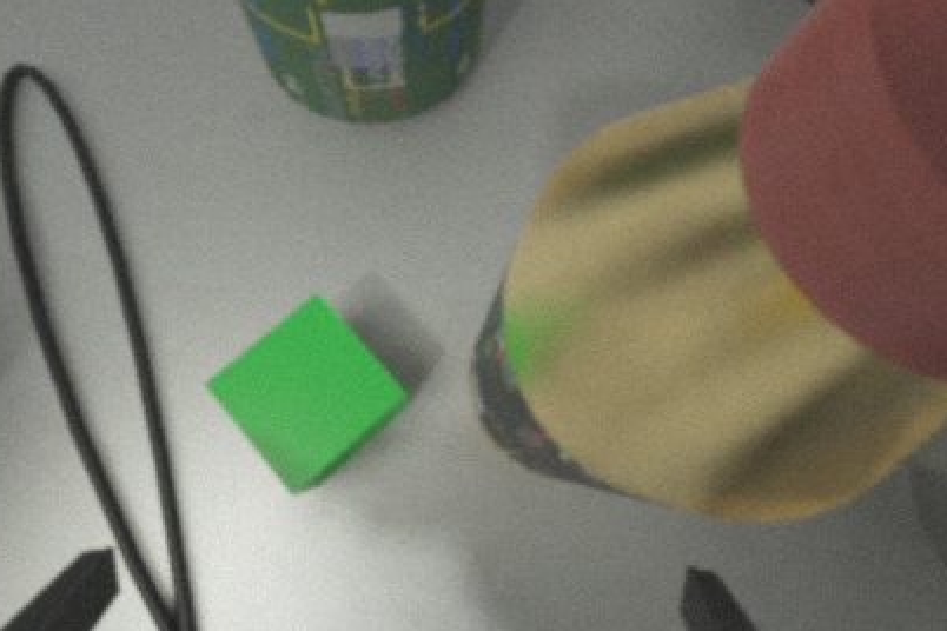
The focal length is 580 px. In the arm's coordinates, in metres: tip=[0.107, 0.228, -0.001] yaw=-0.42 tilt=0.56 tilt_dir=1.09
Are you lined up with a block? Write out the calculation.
Block: at (307, 396)
Where the gripper would land: (413, 522)
Error right in the image: about -0.024 m
Error up in the image: about 0.030 m
Image right, in the arm's axes = (cos(yaw), sin(yaw)) = (cos(-0.42), sin(-0.42)) = (0.913, -0.408)
Image up, in the arm's axes = (-sin(yaw), cos(yaw)) = (0.408, 0.913)
Move = error right * image right + error up * image up = -0.024 * (0.913, -0.408) + 0.030 * (0.408, 0.913) = (-0.010, 0.037) m
Target = tip + move = (0.107, 0.228) + (-0.010, 0.037) = (0.097, 0.265) m
Length of the move = sqrt((-0.010)^2 + 0.037^2) = 0.038 m
Lined up (within 0.02 m)? 0.038 >= 0.02, so no
